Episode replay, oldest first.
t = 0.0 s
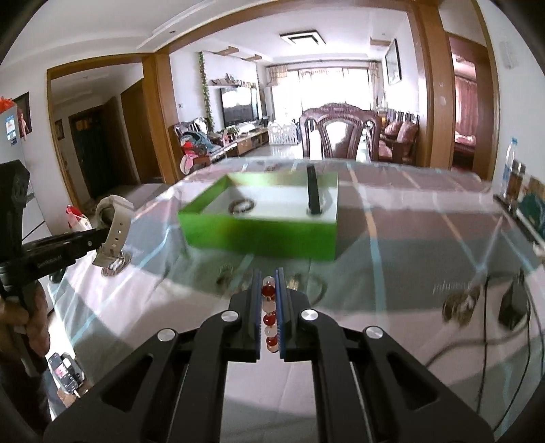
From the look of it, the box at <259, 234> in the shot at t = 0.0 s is 32.0 cm from the camera.
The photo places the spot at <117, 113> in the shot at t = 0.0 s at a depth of 303.2 cm.
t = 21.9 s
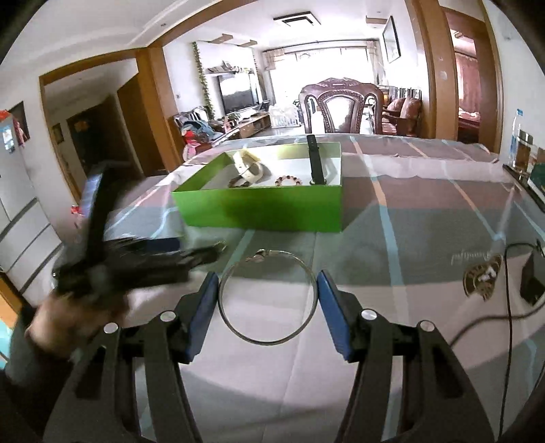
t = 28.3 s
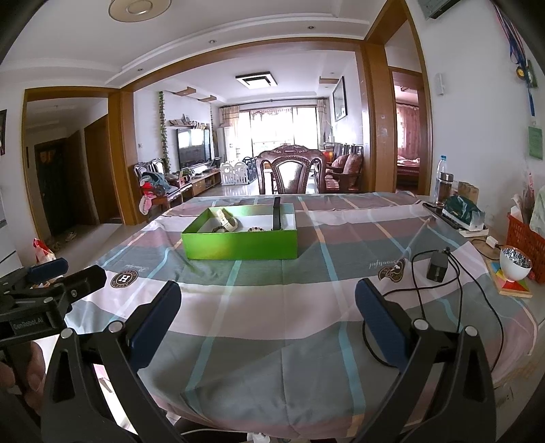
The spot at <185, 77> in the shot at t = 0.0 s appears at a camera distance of 292.5 cm.
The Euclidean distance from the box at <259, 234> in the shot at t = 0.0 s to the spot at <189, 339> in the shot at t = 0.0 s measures 25.4 cm.
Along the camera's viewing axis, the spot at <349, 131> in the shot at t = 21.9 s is 94.8 cm out.
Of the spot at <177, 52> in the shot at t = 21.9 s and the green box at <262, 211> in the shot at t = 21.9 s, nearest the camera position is the green box at <262, 211> in the shot at t = 21.9 s.
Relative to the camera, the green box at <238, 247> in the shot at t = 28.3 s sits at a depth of 47.2 cm.
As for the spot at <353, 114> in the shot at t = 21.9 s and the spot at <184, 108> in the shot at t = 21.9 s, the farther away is the spot at <184, 108> in the shot at t = 21.9 s.
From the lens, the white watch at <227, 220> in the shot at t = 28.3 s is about 61.7 cm away.
